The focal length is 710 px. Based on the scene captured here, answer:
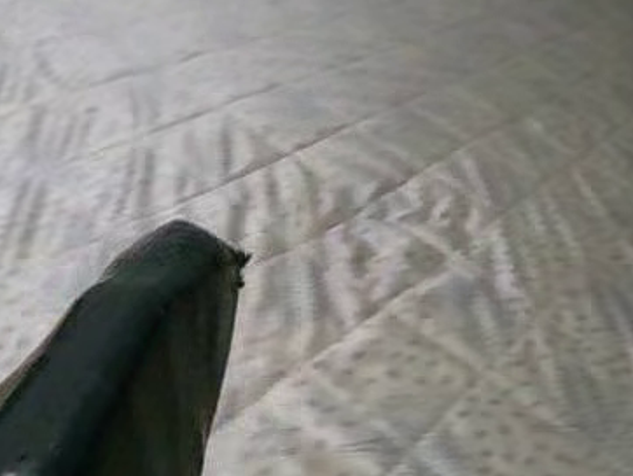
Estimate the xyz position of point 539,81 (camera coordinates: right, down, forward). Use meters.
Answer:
(0.300, -0.211, 0.925)

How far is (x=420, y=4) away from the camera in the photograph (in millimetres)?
1035

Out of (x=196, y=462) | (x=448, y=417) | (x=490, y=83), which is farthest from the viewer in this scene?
(x=490, y=83)

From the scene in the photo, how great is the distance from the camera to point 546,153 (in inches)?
30.94

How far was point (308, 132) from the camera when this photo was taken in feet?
2.377

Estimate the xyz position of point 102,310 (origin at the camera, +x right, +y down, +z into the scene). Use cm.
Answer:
(-2.1, 0.7, 7.3)

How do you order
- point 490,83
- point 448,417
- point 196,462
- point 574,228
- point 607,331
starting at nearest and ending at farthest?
point 196,462 → point 448,417 → point 607,331 → point 574,228 → point 490,83

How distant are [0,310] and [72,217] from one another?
102 millimetres

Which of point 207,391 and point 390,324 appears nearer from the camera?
point 207,391

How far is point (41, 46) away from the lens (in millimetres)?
754

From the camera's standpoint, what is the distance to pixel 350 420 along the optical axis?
1.559 feet

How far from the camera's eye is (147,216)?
0.594m

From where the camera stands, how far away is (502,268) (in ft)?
2.025

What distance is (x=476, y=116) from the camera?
2.677 feet

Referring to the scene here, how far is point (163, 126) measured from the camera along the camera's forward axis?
27.10 inches

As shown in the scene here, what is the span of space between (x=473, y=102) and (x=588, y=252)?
26.5 centimetres

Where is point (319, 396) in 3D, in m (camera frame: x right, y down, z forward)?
(0.003, 0.107, 0.487)

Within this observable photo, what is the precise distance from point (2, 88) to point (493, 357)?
0.502m

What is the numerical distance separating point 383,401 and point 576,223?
322 mm

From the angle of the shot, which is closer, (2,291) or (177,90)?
(2,291)

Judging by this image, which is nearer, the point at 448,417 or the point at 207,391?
the point at 207,391

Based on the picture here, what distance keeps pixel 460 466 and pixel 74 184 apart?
0.378 m

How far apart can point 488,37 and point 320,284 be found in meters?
0.589
